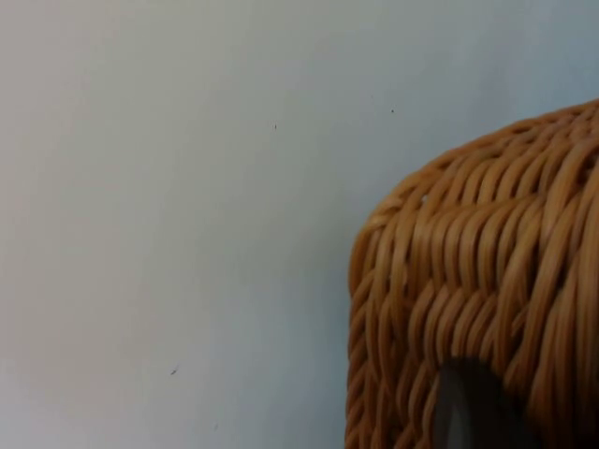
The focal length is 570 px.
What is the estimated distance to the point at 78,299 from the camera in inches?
8.96

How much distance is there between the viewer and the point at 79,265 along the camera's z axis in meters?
0.226

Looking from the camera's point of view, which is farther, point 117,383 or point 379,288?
point 117,383

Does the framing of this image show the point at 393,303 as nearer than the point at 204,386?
Yes

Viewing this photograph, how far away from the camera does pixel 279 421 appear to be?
1.071 ft

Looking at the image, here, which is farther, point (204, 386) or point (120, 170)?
point (204, 386)

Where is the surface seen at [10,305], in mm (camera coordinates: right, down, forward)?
(-106, 26, 209)

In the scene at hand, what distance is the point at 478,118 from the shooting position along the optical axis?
0.443 metres

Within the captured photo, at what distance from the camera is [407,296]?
5.11 inches

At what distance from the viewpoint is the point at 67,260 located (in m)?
0.222

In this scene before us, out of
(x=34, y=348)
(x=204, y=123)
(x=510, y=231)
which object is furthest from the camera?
(x=204, y=123)

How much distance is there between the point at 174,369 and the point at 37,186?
105 mm

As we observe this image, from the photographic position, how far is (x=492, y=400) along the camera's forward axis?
0.095 m

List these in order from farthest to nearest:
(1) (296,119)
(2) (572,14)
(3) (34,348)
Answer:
(2) (572,14) > (1) (296,119) > (3) (34,348)

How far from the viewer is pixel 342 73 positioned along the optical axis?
31.8 centimetres

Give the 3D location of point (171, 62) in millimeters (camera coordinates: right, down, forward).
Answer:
(-55, -72, 241)

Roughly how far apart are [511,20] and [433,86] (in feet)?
0.401

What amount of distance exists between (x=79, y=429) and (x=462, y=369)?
0.608 feet

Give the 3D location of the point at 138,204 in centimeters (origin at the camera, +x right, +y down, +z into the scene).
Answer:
(-6.9, -1.3, 24.0)

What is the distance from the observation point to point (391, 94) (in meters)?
0.355

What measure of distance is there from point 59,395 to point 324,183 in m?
0.170

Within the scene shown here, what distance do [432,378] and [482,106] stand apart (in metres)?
0.361

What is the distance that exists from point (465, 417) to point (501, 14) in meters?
0.422
